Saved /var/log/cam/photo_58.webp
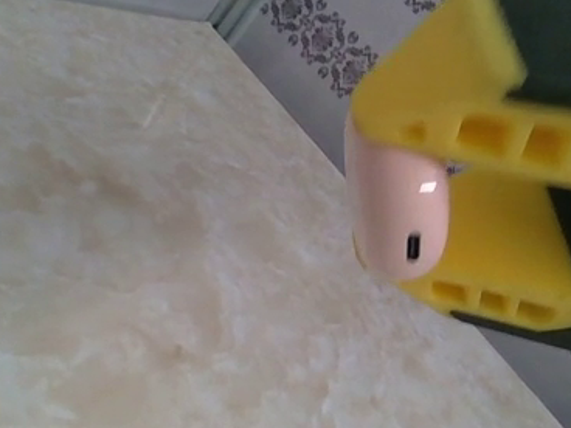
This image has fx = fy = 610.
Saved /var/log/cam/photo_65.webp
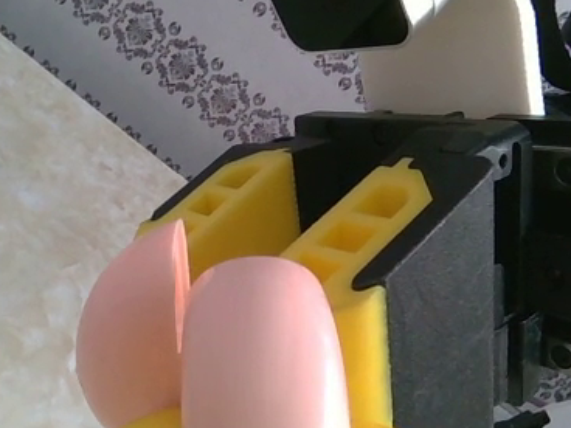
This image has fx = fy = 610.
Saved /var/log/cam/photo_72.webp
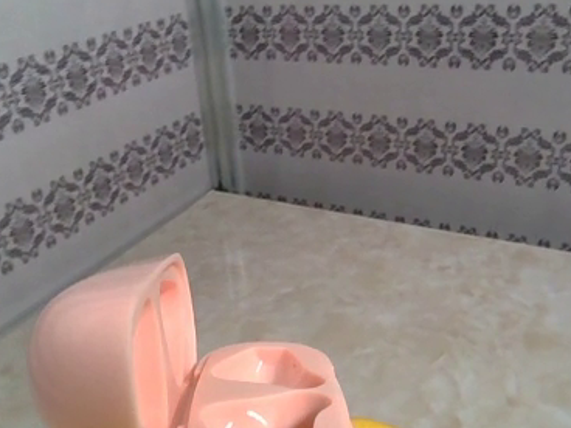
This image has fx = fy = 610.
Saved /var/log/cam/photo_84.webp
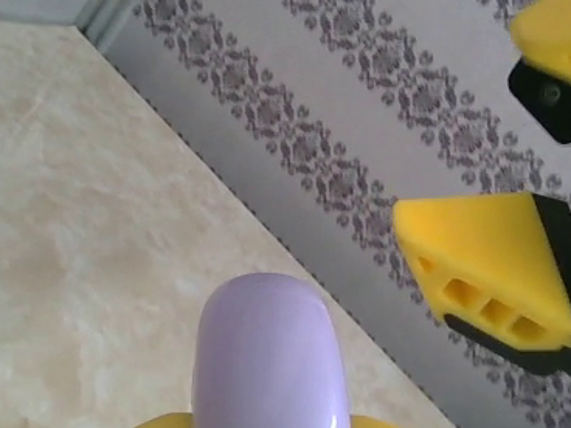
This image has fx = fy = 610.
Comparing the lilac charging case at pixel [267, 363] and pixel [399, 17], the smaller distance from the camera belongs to the lilac charging case at pixel [267, 363].
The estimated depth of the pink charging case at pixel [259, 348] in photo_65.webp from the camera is 3 in.
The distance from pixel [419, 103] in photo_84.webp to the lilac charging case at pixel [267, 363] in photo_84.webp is 24 in.
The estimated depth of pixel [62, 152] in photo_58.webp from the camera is 16 in.
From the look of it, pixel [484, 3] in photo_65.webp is 6 in from the camera.
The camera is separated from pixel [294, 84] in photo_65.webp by 26 in.
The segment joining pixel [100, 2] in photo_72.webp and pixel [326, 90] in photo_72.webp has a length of 12 in.
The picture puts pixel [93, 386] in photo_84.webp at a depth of 14 in.
